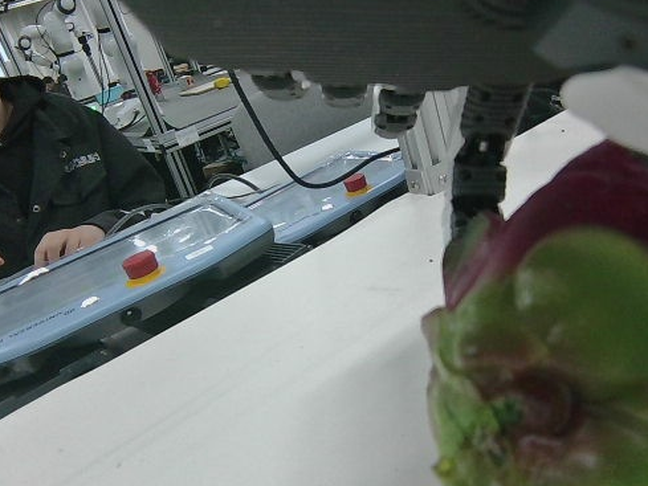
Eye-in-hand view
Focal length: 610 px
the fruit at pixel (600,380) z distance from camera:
101 millimetres.
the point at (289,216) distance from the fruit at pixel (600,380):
695 millimetres.
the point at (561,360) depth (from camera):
104 millimetres.
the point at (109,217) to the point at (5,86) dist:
300 millimetres.
